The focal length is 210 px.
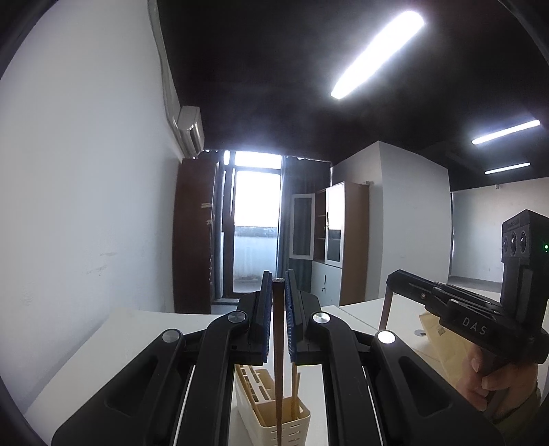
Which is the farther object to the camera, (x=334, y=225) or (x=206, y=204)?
(x=334, y=225)

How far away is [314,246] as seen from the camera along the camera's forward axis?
3.082m

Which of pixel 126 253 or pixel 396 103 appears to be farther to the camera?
pixel 396 103

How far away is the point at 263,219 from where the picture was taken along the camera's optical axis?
3459mm

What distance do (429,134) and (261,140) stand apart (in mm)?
2533

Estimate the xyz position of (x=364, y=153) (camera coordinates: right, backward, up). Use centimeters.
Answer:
(117.9, -256.8, 100.2)

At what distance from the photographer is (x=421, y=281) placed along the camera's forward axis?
144 millimetres

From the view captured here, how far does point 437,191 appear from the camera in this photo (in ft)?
8.126

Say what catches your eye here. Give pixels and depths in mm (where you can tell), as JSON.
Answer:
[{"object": "cream slotted utensil holder", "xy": [271, 419]}, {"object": "dark brown chopstick", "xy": [278, 377]}, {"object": "brown paper bag", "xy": [443, 340], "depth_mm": 409}]

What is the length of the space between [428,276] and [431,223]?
75.4 cm

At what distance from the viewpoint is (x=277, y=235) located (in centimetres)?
338.3

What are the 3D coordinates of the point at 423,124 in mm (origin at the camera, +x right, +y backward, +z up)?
(1941, -2056, 1370)

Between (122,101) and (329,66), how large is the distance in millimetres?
1835

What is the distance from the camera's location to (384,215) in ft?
7.317

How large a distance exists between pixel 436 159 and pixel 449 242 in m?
1.346

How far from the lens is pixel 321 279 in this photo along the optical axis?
9.289 feet

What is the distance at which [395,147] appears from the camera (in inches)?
91.21

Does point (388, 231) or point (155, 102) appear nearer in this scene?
point (155, 102)
